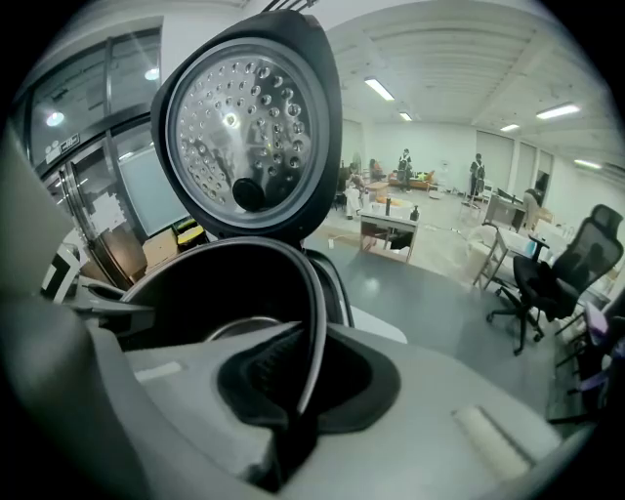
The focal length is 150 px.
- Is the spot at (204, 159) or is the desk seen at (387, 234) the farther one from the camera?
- the desk seen at (387, 234)
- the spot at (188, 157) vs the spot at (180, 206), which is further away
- the spot at (180, 206)
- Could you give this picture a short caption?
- Open-lidded pot in a bright workshop
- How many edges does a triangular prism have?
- Nine
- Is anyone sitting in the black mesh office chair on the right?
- No, it's empty.
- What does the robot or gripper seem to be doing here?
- Working with an open-lidded pot or cooker
